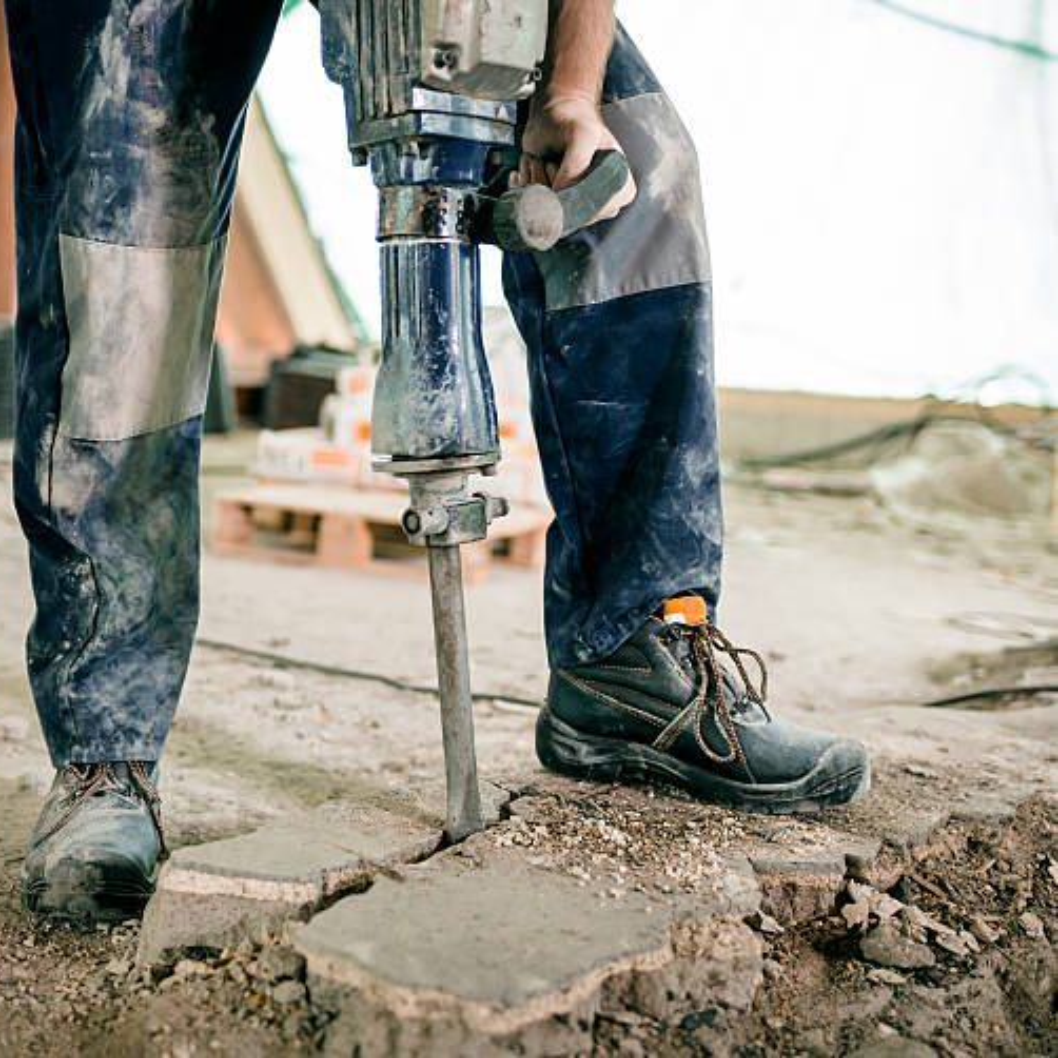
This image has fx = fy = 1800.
What's the depth of the jackhammer grip seen at 553,207 in this frame in cm? Roughly is fine.
Answer: 148 cm
Tell me the distance between the broken concrete slab seen at 285,871 and the leather work boot seen at 692,723. [cm] Roughly is fine.
Answer: 44 cm
Find the depth of the broken concrete slab seen at 285,871. [cm] Roughly is fine.
Answer: 150 cm
